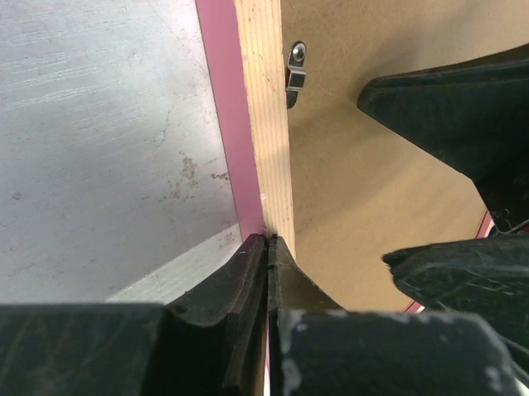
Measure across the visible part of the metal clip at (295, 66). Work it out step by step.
Actual size ~ 2.1 cm
Edges: (295, 42), (295, 103)
Size in the image = 103 - 42 = 61 px
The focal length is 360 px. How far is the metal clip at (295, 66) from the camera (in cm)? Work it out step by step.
Distance = focal length * actual size / size in the image = 360 * 2.1 / 61 = 12.4 cm
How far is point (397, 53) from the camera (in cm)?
16.6
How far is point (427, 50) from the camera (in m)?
0.182
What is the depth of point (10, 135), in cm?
8.9
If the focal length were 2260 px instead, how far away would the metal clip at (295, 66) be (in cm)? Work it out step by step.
Distance = focal length * actual size / size in the image = 2260 * 2.1 / 61 = 77.8 cm
